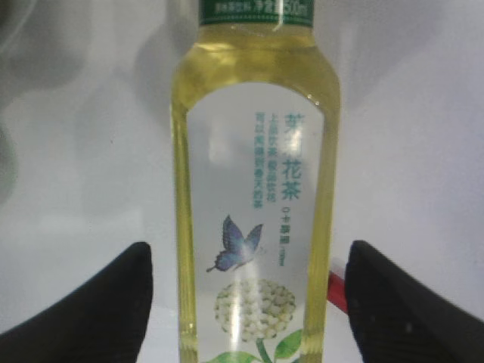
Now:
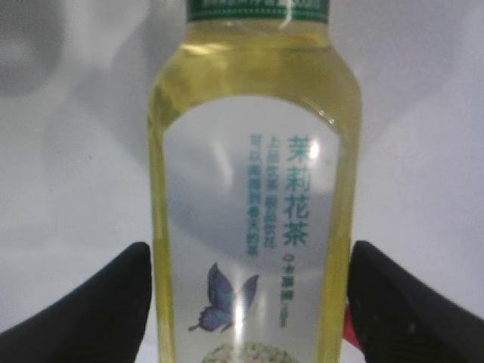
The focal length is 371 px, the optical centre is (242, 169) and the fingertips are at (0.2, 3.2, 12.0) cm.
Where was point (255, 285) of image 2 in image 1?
[260, 232]
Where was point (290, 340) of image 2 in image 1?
[287, 277]
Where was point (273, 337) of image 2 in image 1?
[274, 274]
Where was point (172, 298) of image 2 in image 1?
[193, 246]
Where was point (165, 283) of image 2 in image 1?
[187, 233]
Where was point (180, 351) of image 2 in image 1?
[199, 289]
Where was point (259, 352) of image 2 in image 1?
[263, 286]
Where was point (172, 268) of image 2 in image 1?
[193, 220]
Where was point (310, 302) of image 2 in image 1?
[302, 246]
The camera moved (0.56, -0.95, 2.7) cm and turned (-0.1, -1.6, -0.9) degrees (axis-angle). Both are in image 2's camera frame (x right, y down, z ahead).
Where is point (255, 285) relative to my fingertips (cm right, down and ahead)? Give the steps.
Same point in image 1: (260, 232)
Lens distortion: small
Corrected for the turn = (260, 232) rotated by (0.1, 1.6, 0.9) degrees = (269, 232)
Disparity in y = 232 - 285 = -53 px
Pixels from centre = 232 - 169 = 63 px
Depth = (focal length × move down - pixels from centre × move ahead) / disparity = (371 × (-0.95) - 63 × 2.7) / (-53) = (-352.45 - 170.1) / (-53) = -522.55 / (-53) = 9.9 cm
Right of the camera = (x - centre x) × depth / focal length = (255 - 242) × 9.9 / 371 = 0.3 cm
Down from the camera = (y - centre y) × depth / focal length = (285 - 169) × 9.9 / 371 = 3.1 cm
From the fingertips = (right, down, depth) - fingertips = (0.3, 3.1, 9.9) - (0.2, 3.2, 12.0) = (0.1, -0.1, -2.1) cm
Between the fingers? yes
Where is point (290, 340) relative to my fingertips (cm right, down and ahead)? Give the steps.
Same point in image 1: (287, 277)
Lens distortion: small
Corrected for the turn = (287, 277) rotated by (0.1, 1.6, 0.9) degrees = (296, 277)
Disparity in y = 277 - 340 = -63 px
Pixels from centre = 277 - 169 = 108 px
Depth = (focal length × move down - pixels from centre × move ahead) / disparity = (371 × (-0.95) - 108 × 2.7) / (-63) = (-352.45 - 291.6) / (-63) = -644.05 / (-63) = 10.2 cm
Right of the camera = (x - centre x) × depth / focal length = (290 - 242) × 10.2 / 371 = 1.3 cm
Down from the camera = (y - centre y) × depth / focal length = (340 - 169) × 10.2 / 371 = 4.7 cm
From the fingertips = (right, down, depth) - fingertips = (1.3, 4.7, 10.2) - (0.2, 3.2, 12.0) = (1.1, 1.5, -1.8) cm
Between the fingers? yes
